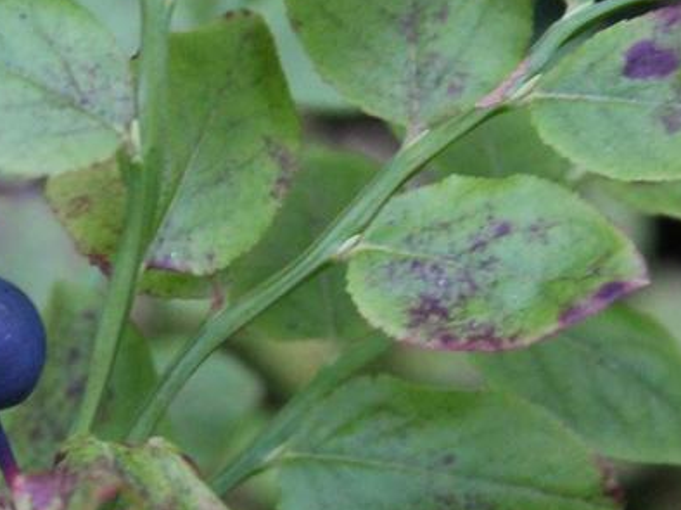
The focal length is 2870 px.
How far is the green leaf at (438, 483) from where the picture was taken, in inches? Around 5 inches.
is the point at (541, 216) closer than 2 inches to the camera No.
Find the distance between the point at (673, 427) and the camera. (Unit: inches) Around 6 inches.
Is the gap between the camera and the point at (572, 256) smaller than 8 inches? Yes.
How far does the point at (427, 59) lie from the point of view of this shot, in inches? Around 5 inches.
